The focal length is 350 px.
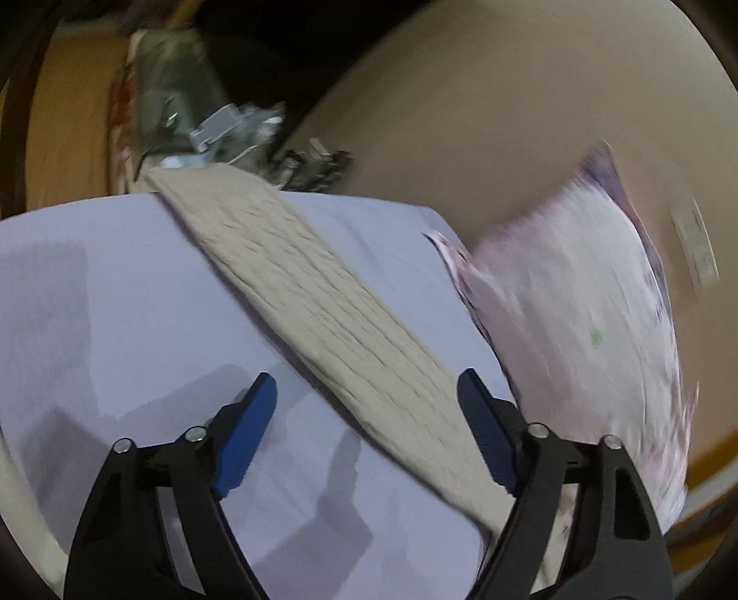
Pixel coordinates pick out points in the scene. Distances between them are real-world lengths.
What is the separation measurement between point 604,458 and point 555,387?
1.240 feet

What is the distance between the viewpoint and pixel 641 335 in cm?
35.3

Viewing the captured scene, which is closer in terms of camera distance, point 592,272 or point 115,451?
point 115,451

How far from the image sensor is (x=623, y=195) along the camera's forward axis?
0.449m

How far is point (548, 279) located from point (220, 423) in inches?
18.57

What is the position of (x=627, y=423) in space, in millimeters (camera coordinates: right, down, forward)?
(363, 137, 330)

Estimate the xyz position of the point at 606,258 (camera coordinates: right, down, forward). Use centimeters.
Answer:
(38.2, -10.5, 41.0)

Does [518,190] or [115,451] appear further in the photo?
[518,190]

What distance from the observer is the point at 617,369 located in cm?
35.1

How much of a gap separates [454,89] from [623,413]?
0.779m

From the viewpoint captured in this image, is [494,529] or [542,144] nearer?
[494,529]

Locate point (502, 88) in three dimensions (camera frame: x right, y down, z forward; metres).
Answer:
(0.323, -0.558, 0.576)

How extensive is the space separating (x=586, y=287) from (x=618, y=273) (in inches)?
2.98

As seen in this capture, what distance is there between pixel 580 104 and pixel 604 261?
41.5cm

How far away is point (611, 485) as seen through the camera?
0.054 m

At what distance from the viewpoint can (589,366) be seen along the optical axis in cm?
36.6

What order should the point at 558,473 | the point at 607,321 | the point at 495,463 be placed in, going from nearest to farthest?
the point at 558,473 → the point at 495,463 → the point at 607,321

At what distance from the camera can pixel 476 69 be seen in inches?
23.45

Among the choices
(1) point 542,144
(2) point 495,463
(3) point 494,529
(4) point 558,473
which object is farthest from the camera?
(1) point 542,144

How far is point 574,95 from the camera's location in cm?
48.8

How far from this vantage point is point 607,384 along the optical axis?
0.351 metres

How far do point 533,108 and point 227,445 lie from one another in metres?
0.817

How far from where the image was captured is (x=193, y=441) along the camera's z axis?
7.2 cm
